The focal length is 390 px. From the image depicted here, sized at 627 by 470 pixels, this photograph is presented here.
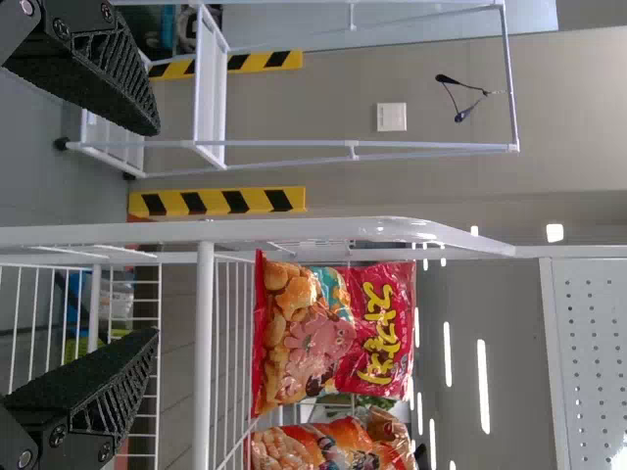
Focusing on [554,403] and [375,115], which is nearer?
[554,403]

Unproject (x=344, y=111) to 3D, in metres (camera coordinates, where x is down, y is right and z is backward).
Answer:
(-0.509, 0.133, -1.628)

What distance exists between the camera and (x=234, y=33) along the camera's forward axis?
6.331ft

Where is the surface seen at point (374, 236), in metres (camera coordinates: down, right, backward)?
(0.004, 0.043, -0.270)

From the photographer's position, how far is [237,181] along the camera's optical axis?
165.1cm

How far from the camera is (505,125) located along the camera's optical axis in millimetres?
1521

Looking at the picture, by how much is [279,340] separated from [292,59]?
156.9 cm

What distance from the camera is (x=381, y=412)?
0.458m

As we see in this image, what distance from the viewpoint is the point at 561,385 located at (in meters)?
0.467

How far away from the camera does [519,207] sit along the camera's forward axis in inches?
66.04

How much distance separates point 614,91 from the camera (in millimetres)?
1495

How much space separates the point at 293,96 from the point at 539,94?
1.006 metres

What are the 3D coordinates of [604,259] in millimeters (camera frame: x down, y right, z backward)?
(37, 371, -483)

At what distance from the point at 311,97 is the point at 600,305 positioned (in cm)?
141.2

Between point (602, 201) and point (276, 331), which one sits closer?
point (276, 331)

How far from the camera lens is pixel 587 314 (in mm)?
475

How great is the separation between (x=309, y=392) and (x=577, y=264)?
0.372 meters

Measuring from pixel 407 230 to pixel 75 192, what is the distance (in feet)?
4.825

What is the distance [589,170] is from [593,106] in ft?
0.877

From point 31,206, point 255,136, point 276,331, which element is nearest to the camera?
point 276,331

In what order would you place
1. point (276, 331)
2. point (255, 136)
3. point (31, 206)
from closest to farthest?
point (276, 331)
point (31, 206)
point (255, 136)

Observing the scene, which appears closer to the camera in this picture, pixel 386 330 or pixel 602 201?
pixel 386 330

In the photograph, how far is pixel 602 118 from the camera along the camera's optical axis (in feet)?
4.866
